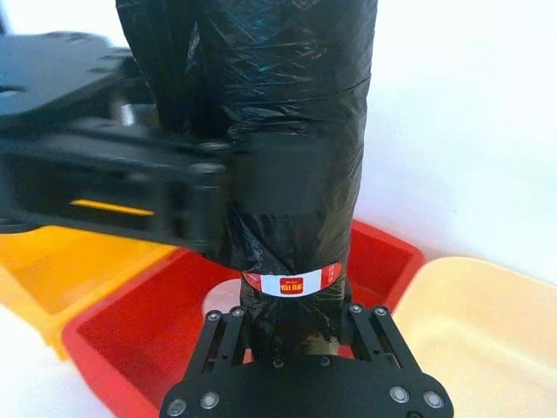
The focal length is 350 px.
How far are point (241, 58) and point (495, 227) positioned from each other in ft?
0.932

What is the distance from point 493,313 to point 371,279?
4.30 inches

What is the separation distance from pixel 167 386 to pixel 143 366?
28 millimetres

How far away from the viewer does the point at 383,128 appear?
30.5 cm

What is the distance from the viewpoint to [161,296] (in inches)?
11.44

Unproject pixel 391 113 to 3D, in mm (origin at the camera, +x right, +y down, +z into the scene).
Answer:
(97, -82, 295)

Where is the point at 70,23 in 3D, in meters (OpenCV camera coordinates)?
(-0.325, -0.288, 0.529)

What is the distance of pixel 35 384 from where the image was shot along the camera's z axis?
0.269 metres

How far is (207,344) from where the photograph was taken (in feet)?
0.437

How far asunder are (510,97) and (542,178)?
6.5cm

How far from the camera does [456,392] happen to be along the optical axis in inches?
10.91

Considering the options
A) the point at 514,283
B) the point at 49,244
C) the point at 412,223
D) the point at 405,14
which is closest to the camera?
the point at 405,14

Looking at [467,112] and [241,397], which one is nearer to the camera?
[241,397]

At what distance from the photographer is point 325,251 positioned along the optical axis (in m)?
0.119

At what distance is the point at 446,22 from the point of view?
0.244 m

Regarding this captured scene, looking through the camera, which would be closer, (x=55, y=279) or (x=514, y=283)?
(x=514, y=283)

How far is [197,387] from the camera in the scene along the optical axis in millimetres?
104

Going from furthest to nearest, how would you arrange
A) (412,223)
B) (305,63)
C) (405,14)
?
(412,223) > (405,14) > (305,63)

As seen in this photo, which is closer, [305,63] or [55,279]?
[305,63]

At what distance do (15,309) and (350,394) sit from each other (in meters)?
0.256

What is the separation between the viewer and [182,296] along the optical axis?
1.024 feet

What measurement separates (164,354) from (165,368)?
0.51 inches

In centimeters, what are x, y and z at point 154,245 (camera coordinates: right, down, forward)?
(-14.6, 4.3, 40.4)
